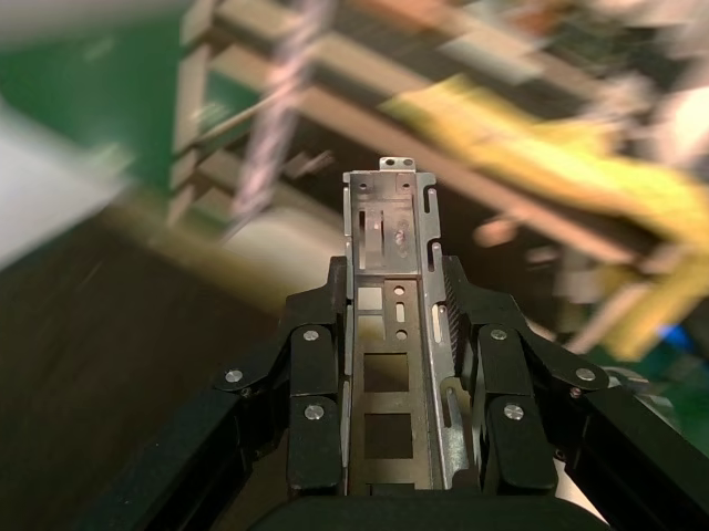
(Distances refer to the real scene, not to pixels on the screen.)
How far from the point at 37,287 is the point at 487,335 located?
0.40 meters

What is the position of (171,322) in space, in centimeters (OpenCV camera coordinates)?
(-15.7, 4.9, 41.5)

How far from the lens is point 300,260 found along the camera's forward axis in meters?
0.52

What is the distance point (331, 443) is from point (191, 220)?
438 mm

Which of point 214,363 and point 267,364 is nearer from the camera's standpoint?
point 267,364

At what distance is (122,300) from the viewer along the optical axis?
16.16 inches

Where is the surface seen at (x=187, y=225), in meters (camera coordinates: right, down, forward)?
(-0.166, -0.040, 0.484)

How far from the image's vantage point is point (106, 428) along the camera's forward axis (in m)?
0.35

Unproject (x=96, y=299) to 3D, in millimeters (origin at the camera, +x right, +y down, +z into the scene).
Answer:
(-213, 28, 403)

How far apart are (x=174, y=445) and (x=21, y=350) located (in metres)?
0.34

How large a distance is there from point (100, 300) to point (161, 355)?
0.07m

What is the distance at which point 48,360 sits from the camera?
0.36 meters

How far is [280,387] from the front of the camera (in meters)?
0.11

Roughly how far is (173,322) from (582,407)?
0.38m

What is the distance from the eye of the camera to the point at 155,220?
473mm

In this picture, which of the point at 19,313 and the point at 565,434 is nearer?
the point at 565,434

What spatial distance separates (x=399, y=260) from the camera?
167 millimetres

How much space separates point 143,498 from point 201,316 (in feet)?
1.21

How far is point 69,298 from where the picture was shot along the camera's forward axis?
0.40 m

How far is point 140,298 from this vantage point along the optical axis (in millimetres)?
418

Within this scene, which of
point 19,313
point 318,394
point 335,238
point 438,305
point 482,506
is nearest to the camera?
point 482,506

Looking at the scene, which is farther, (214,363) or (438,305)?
(214,363)

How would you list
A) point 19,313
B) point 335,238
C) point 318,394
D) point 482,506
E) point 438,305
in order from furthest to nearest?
point 335,238 > point 19,313 > point 438,305 > point 318,394 > point 482,506
